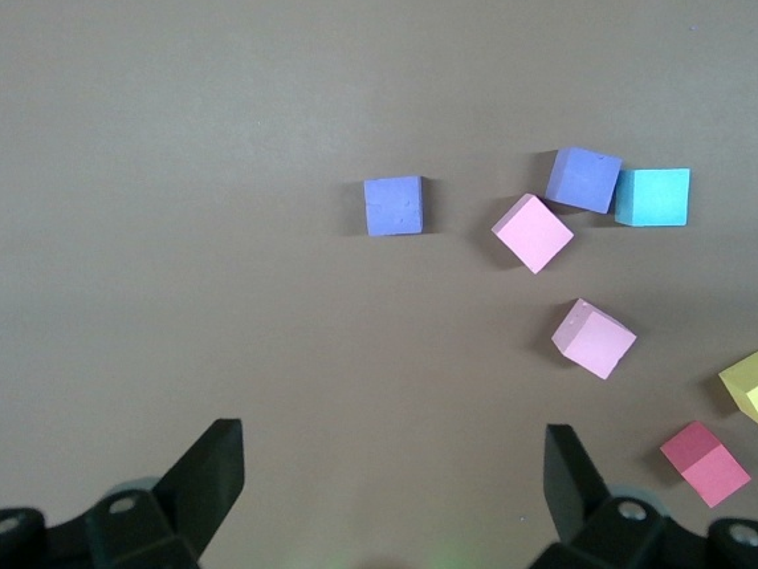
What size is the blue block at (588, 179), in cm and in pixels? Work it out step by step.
True size ≈ 6.8 cm
Edges: (553, 170), (614, 187)
Size in the image = √((614 − 553)² + (187 − 170)²) = 63 px
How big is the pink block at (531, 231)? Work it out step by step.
True size ≈ 7.0 cm
Edges: (509, 209), (554, 254)
Size in the image = √((554 − 509)² + (254 − 209)²) = 64 px
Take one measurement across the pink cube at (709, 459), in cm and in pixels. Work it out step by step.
True size ≈ 5.7 cm
Edges: (686, 479), (724, 447)
Size in the image = √((724 − 686)² + (479 − 447)²) = 50 px
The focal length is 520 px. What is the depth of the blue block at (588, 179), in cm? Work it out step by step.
Depth = focal length × true size ÷ size in the image = 520 × 6.8 ÷ 63 = 56.1 cm
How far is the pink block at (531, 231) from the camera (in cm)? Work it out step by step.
Depth = focal length × true size ÷ size in the image = 520 × 7.0 ÷ 64 = 56.9 cm
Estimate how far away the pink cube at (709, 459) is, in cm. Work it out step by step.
Depth = focal length × true size ÷ size in the image = 520 × 5.7 ÷ 50 = 59.3 cm
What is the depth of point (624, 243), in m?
0.619
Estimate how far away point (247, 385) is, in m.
0.661
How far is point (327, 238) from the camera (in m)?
0.627
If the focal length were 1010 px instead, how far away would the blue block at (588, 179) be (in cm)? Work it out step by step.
Depth = focal length × true size ÷ size in the image = 1010 × 6.8 ÷ 63 = 109.0 cm
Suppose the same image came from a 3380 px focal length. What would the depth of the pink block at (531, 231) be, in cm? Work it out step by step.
Depth = focal length × true size ÷ size in the image = 3380 × 7.0 ÷ 64 = 369.7 cm
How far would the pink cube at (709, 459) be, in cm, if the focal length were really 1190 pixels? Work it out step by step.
Depth = focal length × true size ÷ size in the image = 1190 × 5.7 ÷ 50 = 135.7 cm
